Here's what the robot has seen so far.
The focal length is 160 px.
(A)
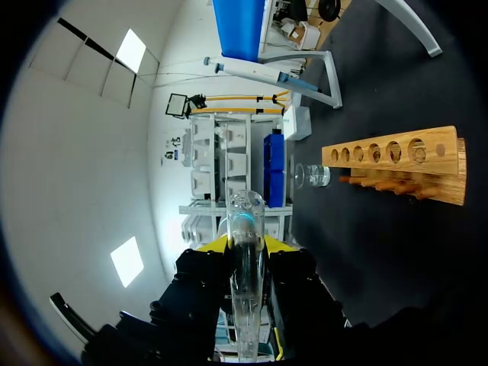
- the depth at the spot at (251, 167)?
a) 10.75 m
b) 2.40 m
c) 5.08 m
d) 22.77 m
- b
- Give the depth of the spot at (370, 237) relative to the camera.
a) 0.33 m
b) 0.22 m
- b
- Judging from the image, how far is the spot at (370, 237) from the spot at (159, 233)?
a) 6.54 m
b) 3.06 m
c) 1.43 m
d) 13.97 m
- b
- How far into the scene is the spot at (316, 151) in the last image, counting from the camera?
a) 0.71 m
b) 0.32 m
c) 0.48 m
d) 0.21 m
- c
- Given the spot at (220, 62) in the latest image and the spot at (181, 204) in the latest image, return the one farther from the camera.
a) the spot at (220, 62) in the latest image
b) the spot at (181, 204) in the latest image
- b
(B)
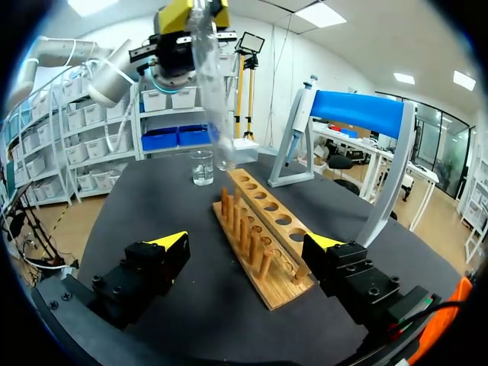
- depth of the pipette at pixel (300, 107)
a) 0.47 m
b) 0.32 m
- b
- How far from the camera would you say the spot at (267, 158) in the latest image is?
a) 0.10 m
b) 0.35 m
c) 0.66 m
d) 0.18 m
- c
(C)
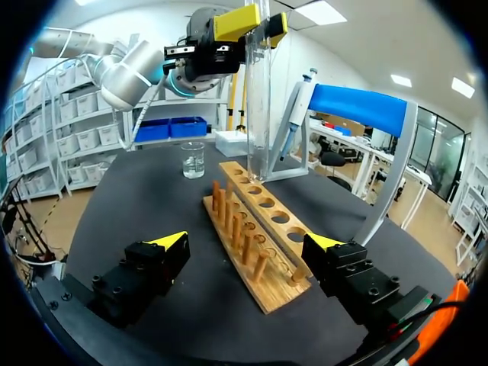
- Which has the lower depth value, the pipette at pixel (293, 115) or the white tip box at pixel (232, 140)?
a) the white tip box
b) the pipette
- b
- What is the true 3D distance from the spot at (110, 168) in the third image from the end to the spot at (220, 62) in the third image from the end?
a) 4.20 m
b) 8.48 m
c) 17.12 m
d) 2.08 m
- d
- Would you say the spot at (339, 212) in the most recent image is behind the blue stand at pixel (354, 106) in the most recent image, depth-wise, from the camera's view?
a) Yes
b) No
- a
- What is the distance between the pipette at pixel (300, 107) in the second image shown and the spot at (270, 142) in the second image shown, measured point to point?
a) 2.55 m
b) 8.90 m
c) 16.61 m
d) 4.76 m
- a
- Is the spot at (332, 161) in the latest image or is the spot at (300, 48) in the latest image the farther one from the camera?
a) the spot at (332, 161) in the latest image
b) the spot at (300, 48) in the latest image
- b
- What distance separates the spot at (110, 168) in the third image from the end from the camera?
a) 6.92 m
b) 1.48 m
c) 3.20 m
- b
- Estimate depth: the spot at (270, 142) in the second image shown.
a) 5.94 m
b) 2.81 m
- b
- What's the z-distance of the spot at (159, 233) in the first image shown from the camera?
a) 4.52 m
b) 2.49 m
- b
